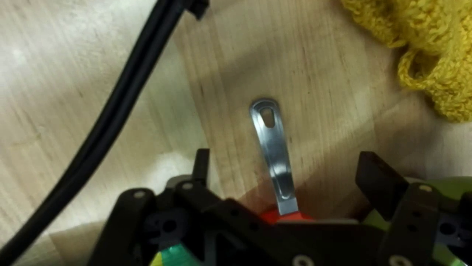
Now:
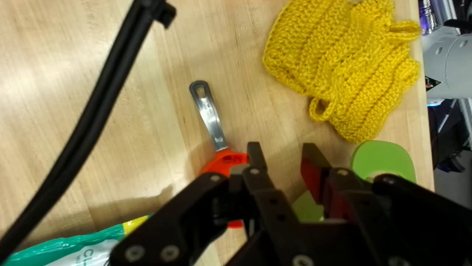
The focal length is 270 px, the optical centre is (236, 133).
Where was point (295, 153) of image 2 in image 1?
[368, 139]
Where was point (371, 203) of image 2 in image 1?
on the gripper
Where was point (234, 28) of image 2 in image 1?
out of view
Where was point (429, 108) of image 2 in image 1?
out of view
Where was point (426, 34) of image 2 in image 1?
out of view
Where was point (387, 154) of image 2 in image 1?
out of view
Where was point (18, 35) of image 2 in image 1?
out of view
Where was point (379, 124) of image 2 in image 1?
out of view
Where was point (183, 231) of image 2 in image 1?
on the gripper
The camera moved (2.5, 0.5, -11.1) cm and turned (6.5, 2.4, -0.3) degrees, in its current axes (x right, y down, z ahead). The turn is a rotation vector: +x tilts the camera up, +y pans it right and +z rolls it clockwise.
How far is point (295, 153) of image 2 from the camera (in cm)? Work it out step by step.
In image 1: (368, 139)
Lens distortion: small
Corrected for the turn = (368, 139) rotated by (-6.5, -2.4, 0.3) degrees = (355, 170)
Disparity in x = 355 − 295 = 60 px
Pixels from centre = 355 − 236 = 119 px
Depth = (focal length × move right − pixels from centre × move ahead) ÷ disparity = (270 × 2.5 − 119 × (-11.1)) ÷ 60 = (675 − (-1320.9)) ÷ 60 = 1995.9 ÷ 60 = 33.3 cm
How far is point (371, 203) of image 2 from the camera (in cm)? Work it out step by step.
In image 1: it moves with the camera, so can't triangulate
Depth by eye ≈ 9.7 cm
